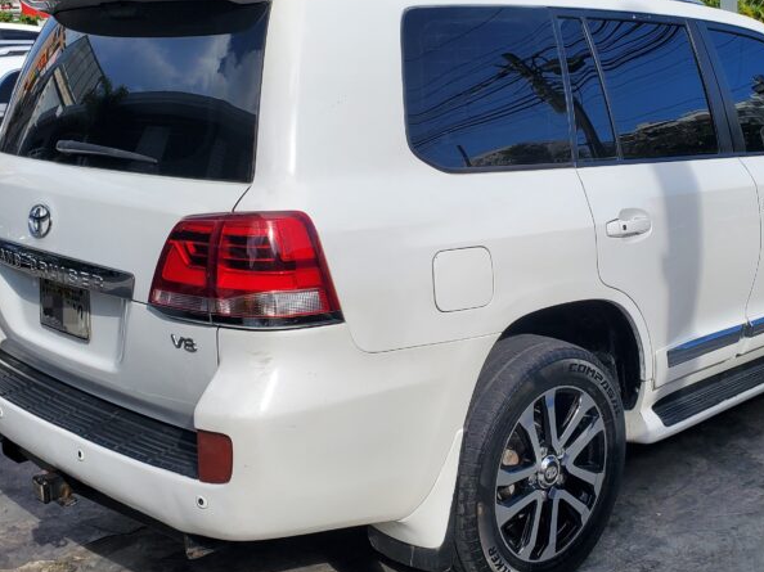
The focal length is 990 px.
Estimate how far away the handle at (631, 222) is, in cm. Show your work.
Opposite edges: (605, 227), (651, 221)
True size: about 14.4 cm
Size in pixels = sqrt((651 - 605)^2 + (227 - 221)^2) = 46 px
Distance = focal length * true size / size in pixels = 990 * 14.4 / 46 = 309.9 cm
